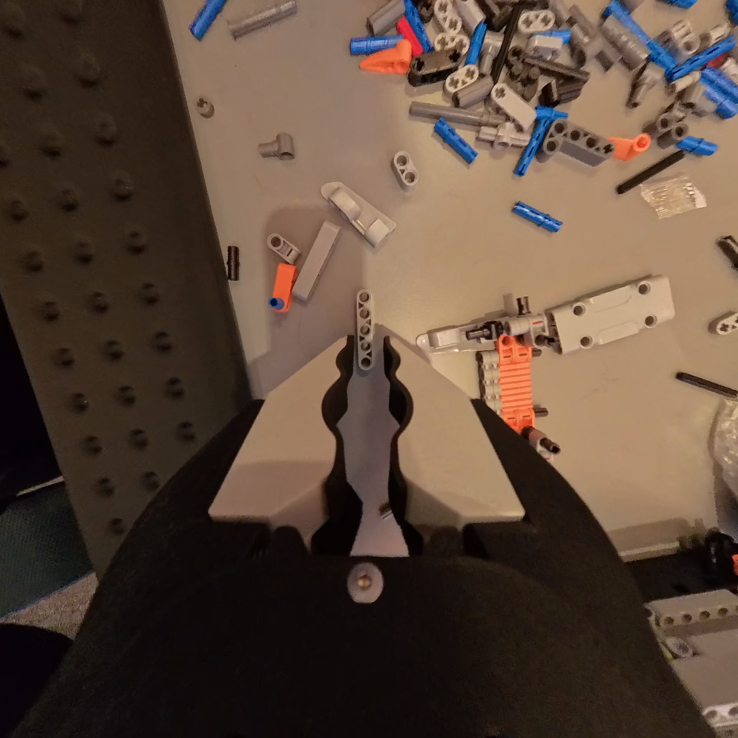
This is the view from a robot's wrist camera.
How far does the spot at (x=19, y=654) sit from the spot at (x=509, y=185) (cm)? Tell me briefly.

Estimated: 36.8 centimeters.

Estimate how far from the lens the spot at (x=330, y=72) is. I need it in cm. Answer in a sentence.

I'd estimate 14.3 centimeters.

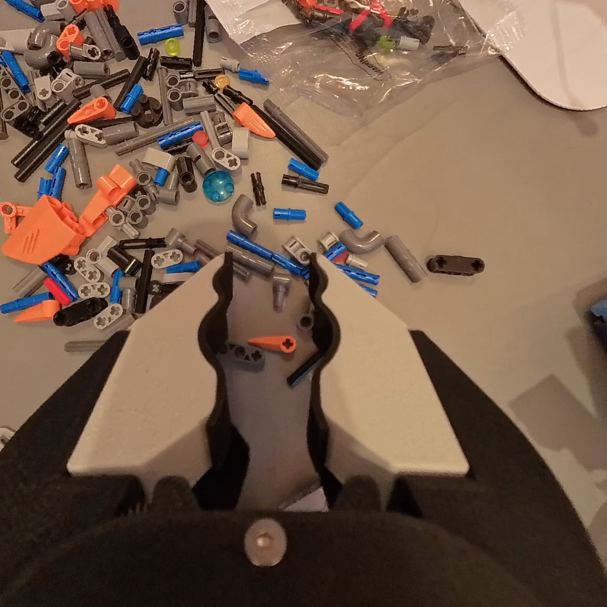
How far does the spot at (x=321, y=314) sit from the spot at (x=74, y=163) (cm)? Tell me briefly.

Estimated: 15.2 centimeters.

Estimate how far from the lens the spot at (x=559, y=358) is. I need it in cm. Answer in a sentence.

I'd estimate 18.1 centimeters.

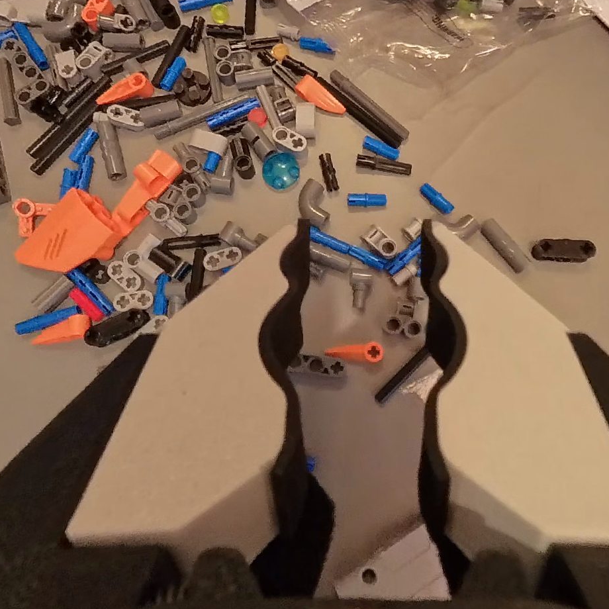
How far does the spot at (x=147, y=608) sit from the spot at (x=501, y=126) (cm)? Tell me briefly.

Estimated: 22.0 centimeters.

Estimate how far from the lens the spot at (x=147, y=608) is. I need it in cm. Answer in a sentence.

I'd estimate 5.6 centimeters.

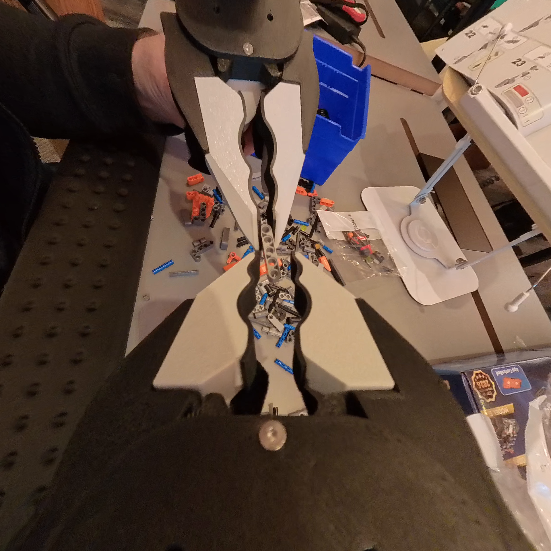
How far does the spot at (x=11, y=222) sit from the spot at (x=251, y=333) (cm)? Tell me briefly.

Estimated: 29.1 centimeters.

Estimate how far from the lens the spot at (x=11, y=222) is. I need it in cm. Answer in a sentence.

I'd estimate 22.1 centimeters.

